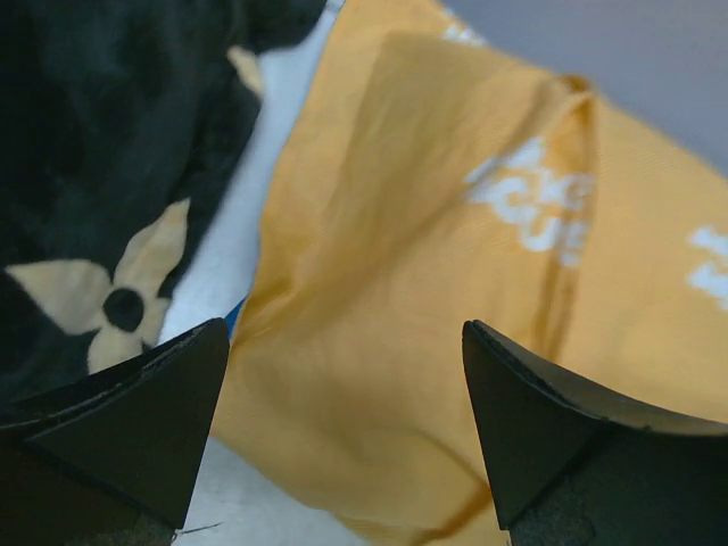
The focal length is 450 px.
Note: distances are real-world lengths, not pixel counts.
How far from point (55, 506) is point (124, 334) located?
0.816 feet

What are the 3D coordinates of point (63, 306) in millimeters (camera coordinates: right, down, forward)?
(-161, 15, 238)

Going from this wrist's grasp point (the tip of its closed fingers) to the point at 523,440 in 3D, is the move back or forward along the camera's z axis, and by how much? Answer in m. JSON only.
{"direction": "back", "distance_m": 0.055}

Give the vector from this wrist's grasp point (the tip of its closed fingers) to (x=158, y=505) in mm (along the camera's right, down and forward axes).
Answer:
(-41, 34, -50)

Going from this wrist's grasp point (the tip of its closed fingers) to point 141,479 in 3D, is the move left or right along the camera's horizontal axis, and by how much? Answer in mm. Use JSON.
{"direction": "left", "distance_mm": 41}

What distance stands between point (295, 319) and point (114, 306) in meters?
0.12

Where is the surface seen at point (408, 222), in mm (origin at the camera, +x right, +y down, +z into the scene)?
(28, -33, 265)

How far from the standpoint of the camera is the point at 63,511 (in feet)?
0.23

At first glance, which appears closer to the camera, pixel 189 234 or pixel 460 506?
pixel 460 506

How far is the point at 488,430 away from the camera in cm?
12.0

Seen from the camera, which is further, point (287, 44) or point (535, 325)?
point (287, 44)

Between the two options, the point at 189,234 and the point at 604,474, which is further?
the point at 189,234

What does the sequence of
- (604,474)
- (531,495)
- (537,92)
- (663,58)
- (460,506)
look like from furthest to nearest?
(663,58) > (537,92) > (460,506) > (531,495) > (604,474)

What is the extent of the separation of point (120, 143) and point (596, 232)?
26.3cm

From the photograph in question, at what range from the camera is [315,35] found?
41.1cm

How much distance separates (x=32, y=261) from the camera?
0.22 meters

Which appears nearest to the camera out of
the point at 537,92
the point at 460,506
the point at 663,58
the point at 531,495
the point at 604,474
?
the point at 604,474

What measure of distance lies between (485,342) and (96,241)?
22.9 centimetres

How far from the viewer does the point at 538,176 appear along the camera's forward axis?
24.3 cm

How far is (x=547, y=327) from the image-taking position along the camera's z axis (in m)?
0.22

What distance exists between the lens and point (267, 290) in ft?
0.94

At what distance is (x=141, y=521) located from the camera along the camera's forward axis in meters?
0.09

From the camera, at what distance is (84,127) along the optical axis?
0.23 m

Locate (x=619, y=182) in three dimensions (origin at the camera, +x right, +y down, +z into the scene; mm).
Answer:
(145, -54, 249)

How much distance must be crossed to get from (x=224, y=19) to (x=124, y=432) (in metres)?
0.30

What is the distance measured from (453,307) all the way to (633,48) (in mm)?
378

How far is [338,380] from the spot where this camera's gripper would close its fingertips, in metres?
0.08
